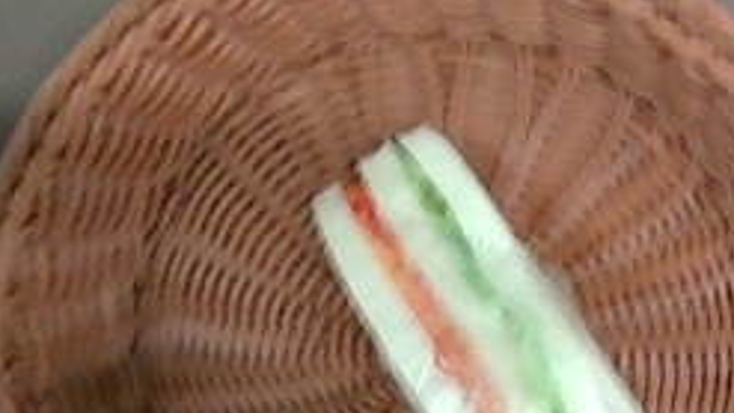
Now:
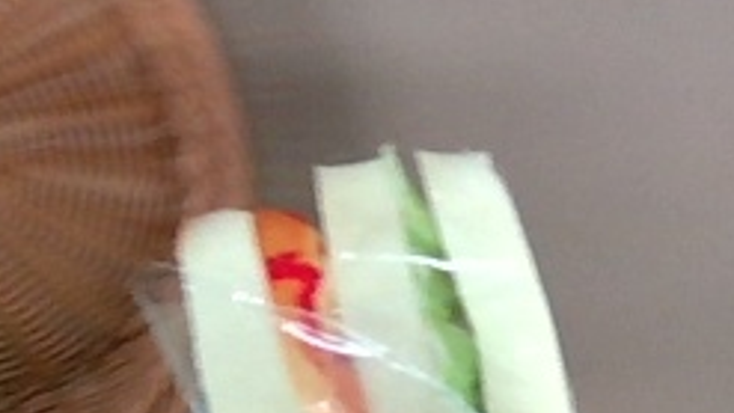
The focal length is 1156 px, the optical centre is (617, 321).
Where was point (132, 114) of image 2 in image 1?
[719, 337]
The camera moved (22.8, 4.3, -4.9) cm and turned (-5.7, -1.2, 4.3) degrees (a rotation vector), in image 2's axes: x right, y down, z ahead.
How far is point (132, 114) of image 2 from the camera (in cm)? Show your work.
Same point in image 1: (719, 337)
Lens distortion: small
With the camera's turn undone = (719, 337) rotated by (5.7, 1.2, -4.3) degrees = (740, 213)
Parallax in x = 740 - 132 = 608 px
Pixels from centre = 740 - 617 = 123 px
Depth = (focal length * move right - pixels from centre * move ahead) / parallax = (1156 * 22.8 - 123 * (-4.9)) / 608 = (26356.8 - (-602.7)) / 608 = 26959.5 / 608 = 44.3 cm
